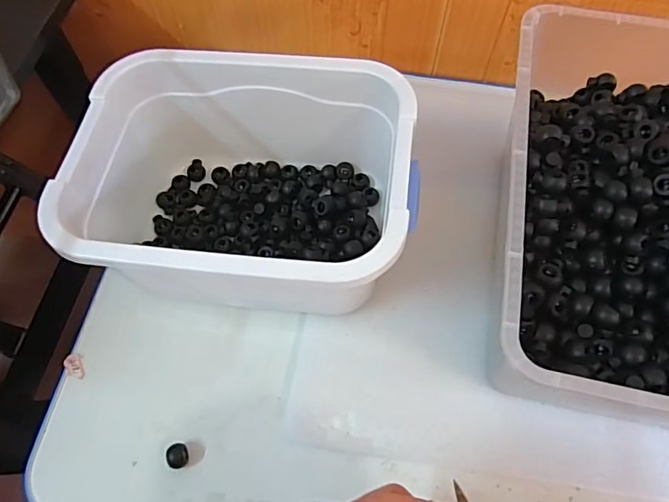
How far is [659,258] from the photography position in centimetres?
32.7

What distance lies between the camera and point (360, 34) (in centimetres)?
53.8

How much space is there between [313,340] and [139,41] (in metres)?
0.41

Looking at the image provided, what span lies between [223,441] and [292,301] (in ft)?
0.40

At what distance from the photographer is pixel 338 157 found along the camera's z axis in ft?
1.58

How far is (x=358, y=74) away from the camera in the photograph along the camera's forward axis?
0.40 meters

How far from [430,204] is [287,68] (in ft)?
0.55

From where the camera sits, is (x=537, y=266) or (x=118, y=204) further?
(x=118, y=204)

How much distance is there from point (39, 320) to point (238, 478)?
35.2 centimetres

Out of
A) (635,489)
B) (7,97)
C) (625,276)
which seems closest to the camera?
(625,276)

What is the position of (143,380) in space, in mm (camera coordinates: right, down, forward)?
(-157, 106, 417)

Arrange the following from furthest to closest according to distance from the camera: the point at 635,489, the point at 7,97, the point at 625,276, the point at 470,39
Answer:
the point at 470,39
the point at 7,97
the point at 635,489
the point at 625,276

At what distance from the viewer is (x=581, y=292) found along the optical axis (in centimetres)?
33.0

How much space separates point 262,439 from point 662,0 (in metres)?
0.52

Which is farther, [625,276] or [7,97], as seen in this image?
[7,97]

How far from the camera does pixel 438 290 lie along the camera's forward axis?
429 millimetres

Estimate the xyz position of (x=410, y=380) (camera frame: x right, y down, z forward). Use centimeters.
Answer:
(6.1, 10.3, 40.5)

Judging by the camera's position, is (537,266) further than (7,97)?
No

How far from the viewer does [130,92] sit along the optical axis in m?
0.42

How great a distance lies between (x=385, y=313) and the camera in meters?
0.43

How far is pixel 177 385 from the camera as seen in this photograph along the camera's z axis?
416 millimetres

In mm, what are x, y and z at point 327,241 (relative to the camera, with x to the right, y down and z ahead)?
(-6, -8, 436)

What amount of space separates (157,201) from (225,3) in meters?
0.23
